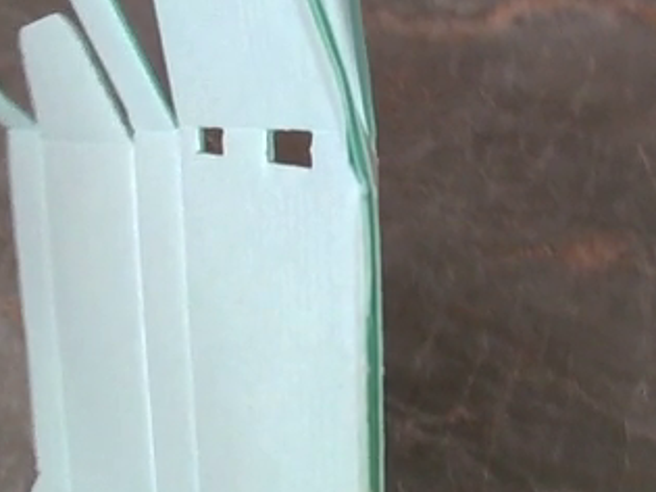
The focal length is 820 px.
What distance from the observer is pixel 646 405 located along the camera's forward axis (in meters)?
0.261

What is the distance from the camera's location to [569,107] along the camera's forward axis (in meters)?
0.311

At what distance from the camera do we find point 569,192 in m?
0.299

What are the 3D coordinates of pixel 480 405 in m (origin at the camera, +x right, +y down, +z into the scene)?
(0.054, 0.057, 0.285)

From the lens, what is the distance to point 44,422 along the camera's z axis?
346 mm

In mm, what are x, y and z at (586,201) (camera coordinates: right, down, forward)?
(95, -16, 295)

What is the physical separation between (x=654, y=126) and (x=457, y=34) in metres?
0.095

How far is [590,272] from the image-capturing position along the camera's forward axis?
285 millimetres

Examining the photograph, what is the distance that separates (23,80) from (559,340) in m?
0.326

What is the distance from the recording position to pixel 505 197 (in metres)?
0.310

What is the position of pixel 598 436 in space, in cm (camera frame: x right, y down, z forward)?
(9.1, 6.4, 26.4)

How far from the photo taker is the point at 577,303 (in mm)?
283

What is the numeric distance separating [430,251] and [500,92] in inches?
2.80

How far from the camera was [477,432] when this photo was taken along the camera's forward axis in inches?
11.12

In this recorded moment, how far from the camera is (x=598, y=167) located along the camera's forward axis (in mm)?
297

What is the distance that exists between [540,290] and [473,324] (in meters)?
0.027

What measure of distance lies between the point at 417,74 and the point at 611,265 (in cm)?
12.0
